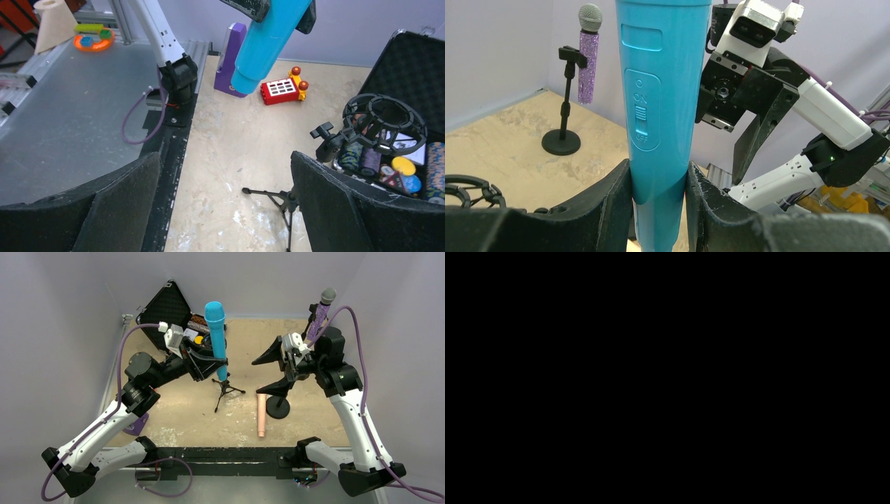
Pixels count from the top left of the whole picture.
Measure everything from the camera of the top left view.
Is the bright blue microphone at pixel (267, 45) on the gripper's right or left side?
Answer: right
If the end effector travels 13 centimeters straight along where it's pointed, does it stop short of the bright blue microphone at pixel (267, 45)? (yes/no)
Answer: no
